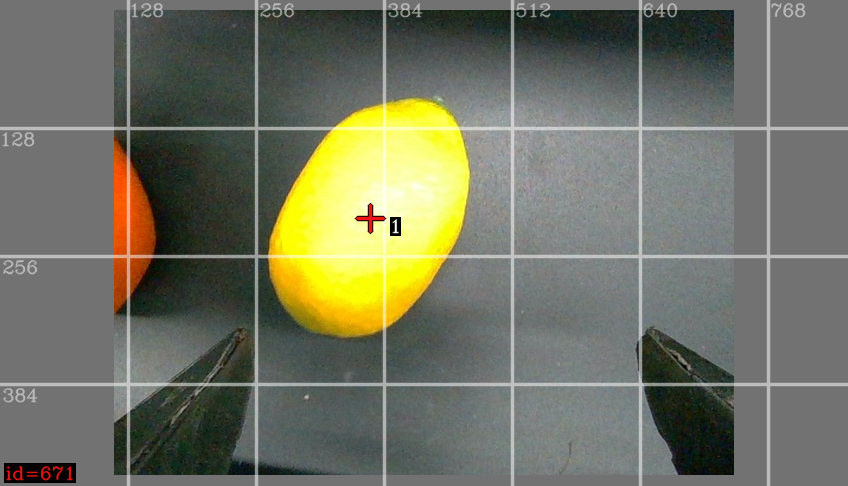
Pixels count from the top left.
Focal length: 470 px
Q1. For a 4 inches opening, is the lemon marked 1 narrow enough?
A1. yep

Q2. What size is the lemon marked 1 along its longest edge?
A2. 3.2 inches, roughly.

